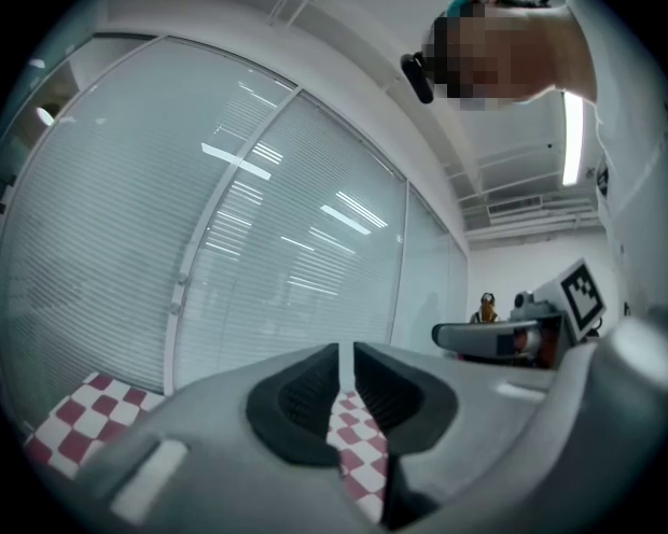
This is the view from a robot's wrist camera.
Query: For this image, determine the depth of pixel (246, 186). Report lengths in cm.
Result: 57.0 centimeters.
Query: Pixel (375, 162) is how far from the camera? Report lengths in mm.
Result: 1098 millimeters.
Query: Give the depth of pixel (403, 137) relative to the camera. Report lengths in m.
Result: 1.368 meters.
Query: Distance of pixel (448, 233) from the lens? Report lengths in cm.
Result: 189.2 centimeters.
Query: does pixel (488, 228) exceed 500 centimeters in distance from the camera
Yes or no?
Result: No.
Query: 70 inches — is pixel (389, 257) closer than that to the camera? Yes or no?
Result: Yes.
